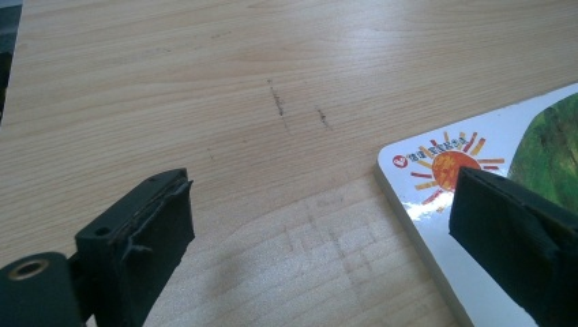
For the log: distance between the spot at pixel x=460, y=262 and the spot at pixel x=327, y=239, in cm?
approximately 5.2 cm
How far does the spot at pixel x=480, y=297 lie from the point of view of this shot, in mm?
approximately 107 mm
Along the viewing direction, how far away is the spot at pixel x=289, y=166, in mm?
approximately 148 mm
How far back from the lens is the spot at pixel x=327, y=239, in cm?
approximately 12.9 cm
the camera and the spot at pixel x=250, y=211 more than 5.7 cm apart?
yes
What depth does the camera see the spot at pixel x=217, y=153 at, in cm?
approximately 15.3 cm
